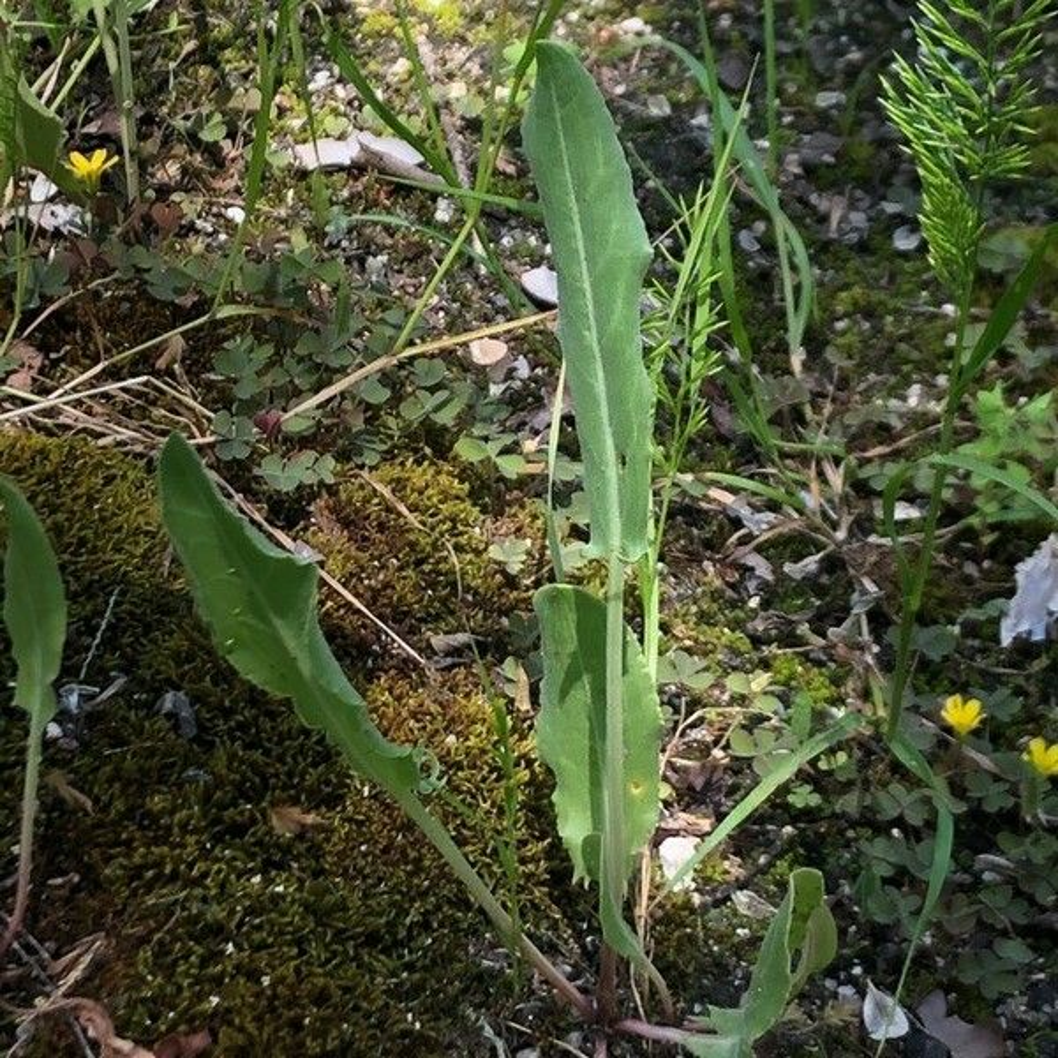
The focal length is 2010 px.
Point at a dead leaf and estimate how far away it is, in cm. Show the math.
Position in the image: (960, 1030)
Edge pixels: (919, 1005), (1002, 1057)
Apparent span = √((1002 - 919)² + (1057 - 1005)²) = 98 px
Real span ≈ 1.7 cm
Distance = focal length · real span / apparent span = 2010 · 1.7 / 98 = 34.9 cm
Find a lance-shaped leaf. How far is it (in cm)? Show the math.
Position in the image: (596, 293)
Edge pixels: (561, 46), (632, 558)
Apparent span = √((632 - 561)² + (558 - 46)²) = 517 px
Real span ≈ 8.7 cm
Distance = focal length · real span / apparent span = 2010 · 8.7 / 517 = 33.8 cm
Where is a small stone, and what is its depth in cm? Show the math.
Position in the image: (392, 149)
Edge pixels: (358, 136), (424, 161)
Apparent span = √((424 - 358)² + (161 - 136)²) = 71 px
Real span ≈ 1.6 cm
Distance = focal length · real span / apparent span = 2010 · 1.6 / 71 = 45.3 cm
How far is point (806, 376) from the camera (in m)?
0.436
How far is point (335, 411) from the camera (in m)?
0.413
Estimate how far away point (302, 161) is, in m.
0.460
